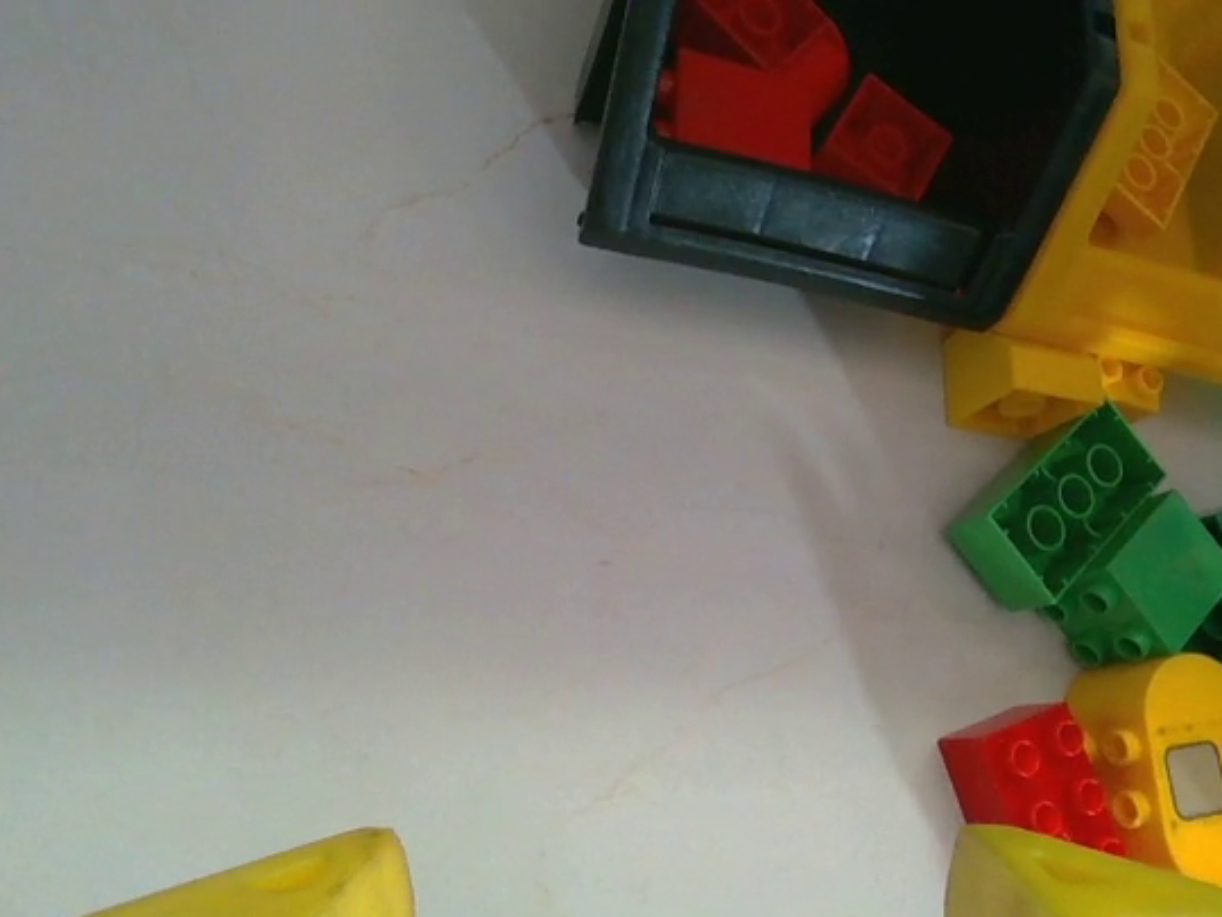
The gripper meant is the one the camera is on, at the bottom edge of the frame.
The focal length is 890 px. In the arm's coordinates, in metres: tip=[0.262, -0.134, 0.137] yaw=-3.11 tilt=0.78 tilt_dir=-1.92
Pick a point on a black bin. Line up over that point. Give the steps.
Black bin: at (799, 227)
Going straight down, the gripper lands at: (493, 827)
Offset right in the picture ~ 0.066 m
Offset up in the picture ~ 0.146 m
Picture right, in the arm's axes = (cos(yaw), sin(yaw)) = (cos(-3.11), sin(-3.11)) = (-1.000, -0.032)
Picture up, in the arm's axes = (-sin(yaw), cos(yaw)) = (0.032, -1.000)
Move = offset right * picture right + offset up * picture up = 0.066 * (-1.000, -0.032) + 0.146 * (0.032, -1.000) = (-0.061, -0.148) m
New position = tip + move = (0.262, -0.134) + (-0.061, -0.148) = (0.201, -0.282) m
Distance to move = sqrt((-0.061)**2 + (-0.148)**2) = 0.160 m
Lined up already (within 0.02 m)? 0.160 >= 0.02, so no
